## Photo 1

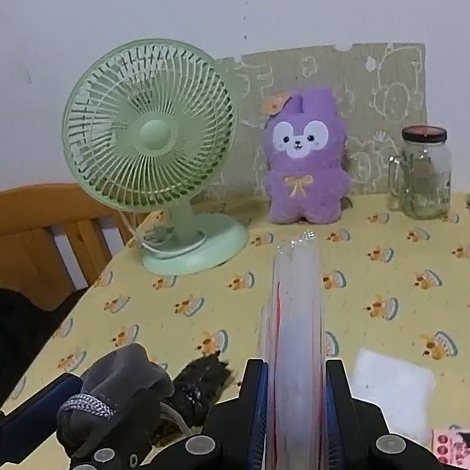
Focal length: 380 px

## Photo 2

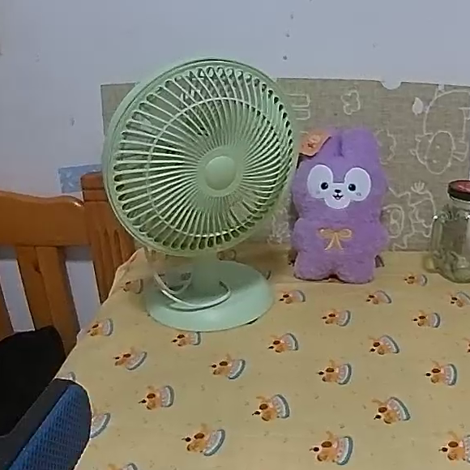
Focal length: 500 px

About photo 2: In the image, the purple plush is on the right.
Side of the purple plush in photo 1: right.
